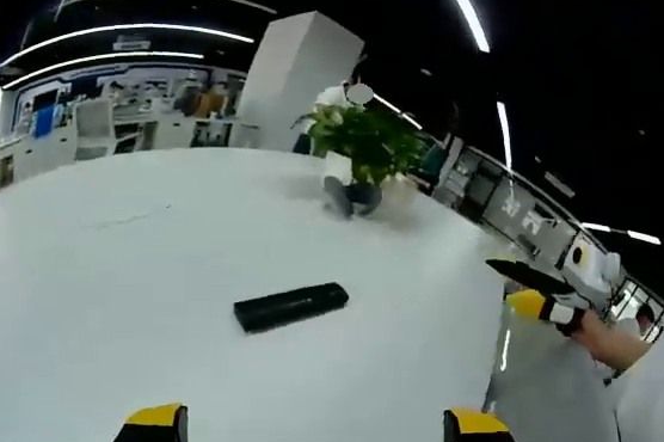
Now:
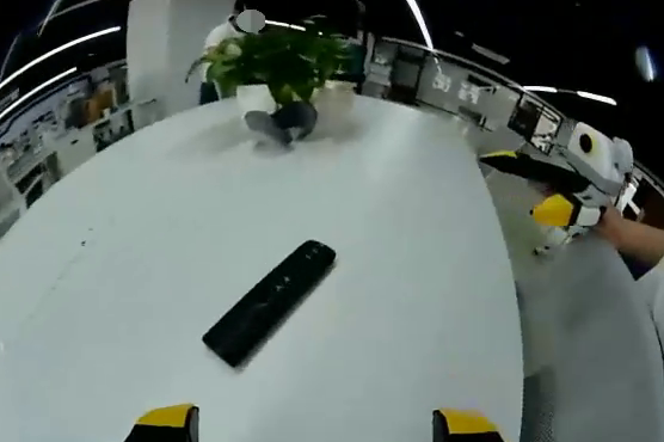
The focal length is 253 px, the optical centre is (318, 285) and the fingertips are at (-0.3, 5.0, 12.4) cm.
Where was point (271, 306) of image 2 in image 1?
[291, 308]
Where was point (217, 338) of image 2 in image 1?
[245, 308]
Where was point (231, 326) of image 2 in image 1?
[257, 306]
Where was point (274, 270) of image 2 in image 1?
[302, 289]
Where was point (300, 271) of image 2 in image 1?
[320, 298]
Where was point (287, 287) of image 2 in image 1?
[306, 303]
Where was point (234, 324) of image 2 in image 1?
[260, 306]
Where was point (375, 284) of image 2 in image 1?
[370, 331]
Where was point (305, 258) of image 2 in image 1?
[328, 293]
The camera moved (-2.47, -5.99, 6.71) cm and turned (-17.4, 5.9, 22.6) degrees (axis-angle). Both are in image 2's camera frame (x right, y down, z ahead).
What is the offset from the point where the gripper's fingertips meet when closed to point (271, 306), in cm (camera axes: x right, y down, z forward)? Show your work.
Match in image 1: (291, 308)
Lens distortion: small
Without the rotation = (291, 308) rotated by (17.4, -5.9, -22.6) degrees = (260, 246)
Disparity in y = 246 − 306 = -60 px
Pixels from centre = 246 − 285 = -39 px
Depth = (focal length × move down − pixels from centre × move ahead) / disparity = (253 × (-5.99) − (-39) × 6.71) / (-60) = (-1515.47 − (-261.69)) / (-60) = -1253.78 / (-60) = 20.9 cm
Right of the camera = (x − centre x) × depth / focal length = (271 − 318) × 20.9 / 253 = -3.9 cm
Down from the camera = (y − centre y) × depth / focal length = (306 − 285) × 20.9 / 253 = 1.7 cm
Offset = (right, down, depth) − fingertips = (-3.9, 1.7, 20.9) − (-0.3, 5.0, 12.4) = (-3.6, -3.3, 8.5) cm
Between the fingers? no
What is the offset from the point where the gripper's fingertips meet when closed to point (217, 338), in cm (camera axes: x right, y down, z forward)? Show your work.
Match in image 1: (245, 308)
Lens distortion: small
Without the rotation = (245, 308) rotated by (17.4, -5.9, -22.6) degrees = (216, 265)
Disparity in y = 265 − 338 = -73 px
Pixels from centre = 265 − 285 = -20 px
Depth = (focal length × move down − pixels from centre × move ahead) / disparity = (253 × (-5.99) − (-20) × 6.71) / (-73) = (-1515.47 − (-134.2)) / (-73) = -1381.27 / (-73) = 18.9 cm
Right of the camera ≈ -8.1 cm
Down from the camera ≈ 4.3 cm
Offset = (right, down, depth) − fingertips = (-8.1, 4.3, 18.9) − (-0.3, 5.0, 12.4) = (-7.8, -0.7, 6.5) cm
Between the fingers? no
